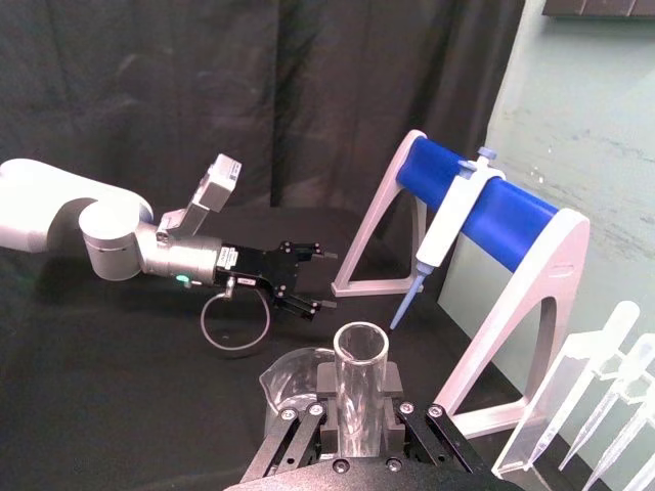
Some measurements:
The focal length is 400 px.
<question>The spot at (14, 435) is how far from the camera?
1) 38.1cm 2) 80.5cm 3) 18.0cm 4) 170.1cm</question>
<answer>1)</answer>
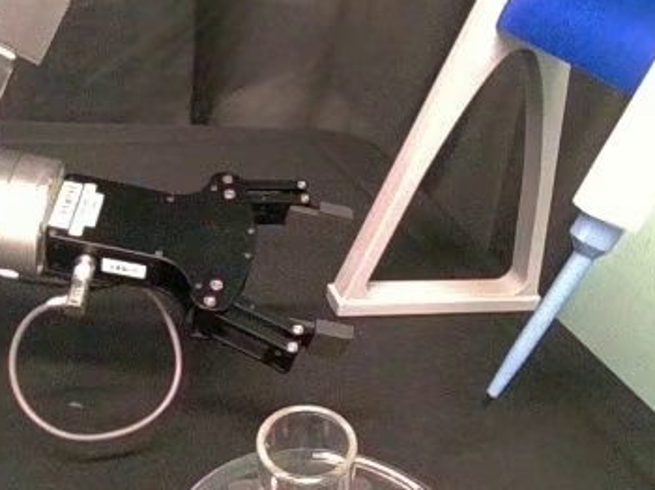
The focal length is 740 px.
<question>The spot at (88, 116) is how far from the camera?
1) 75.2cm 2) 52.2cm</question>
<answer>1)</answer>
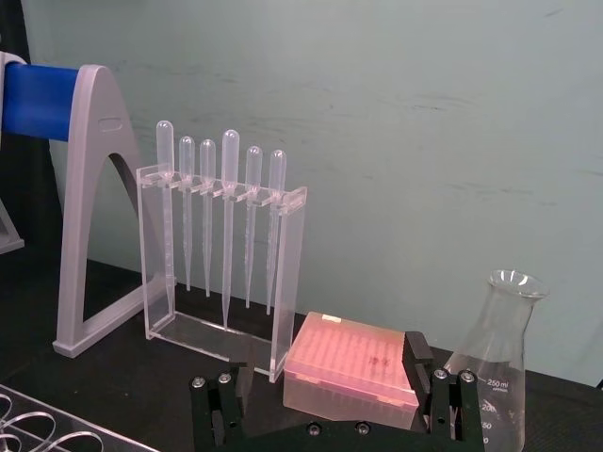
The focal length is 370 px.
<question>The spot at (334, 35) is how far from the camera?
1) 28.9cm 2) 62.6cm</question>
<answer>2)</answer>
